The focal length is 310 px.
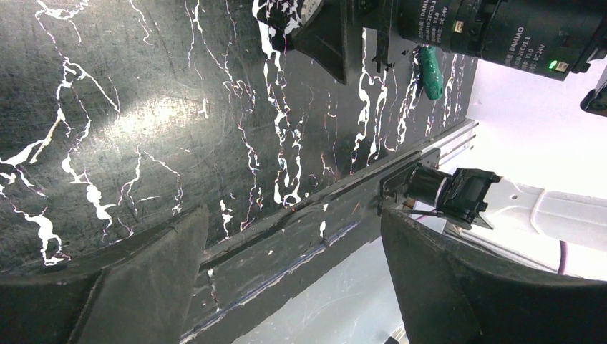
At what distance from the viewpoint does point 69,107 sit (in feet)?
0.621

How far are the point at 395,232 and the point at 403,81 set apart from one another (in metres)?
0.373

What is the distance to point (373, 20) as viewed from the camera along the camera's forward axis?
0.219m

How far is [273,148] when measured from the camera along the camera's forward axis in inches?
12.38

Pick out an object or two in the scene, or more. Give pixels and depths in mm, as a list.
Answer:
- green-handled screwdriver (431, 72): 458 mm

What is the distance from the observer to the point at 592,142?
0.578 m

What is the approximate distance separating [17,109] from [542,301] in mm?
241

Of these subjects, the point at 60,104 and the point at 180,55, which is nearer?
the point at 60,104

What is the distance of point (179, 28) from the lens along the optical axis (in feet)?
0.715

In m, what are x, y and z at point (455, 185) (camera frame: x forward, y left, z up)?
(0.476, -0.244, -0.017)

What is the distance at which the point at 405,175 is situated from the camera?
21.06 inches

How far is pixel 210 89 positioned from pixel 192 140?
43mm

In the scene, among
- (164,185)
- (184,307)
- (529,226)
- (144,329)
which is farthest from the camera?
(529,226)

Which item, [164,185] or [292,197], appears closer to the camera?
[164,185]

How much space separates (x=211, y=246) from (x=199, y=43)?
0.597 ft

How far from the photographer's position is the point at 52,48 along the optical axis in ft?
0.575

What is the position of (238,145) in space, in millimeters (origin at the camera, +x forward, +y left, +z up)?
(285, 55, 27)

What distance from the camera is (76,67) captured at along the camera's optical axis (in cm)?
18.5
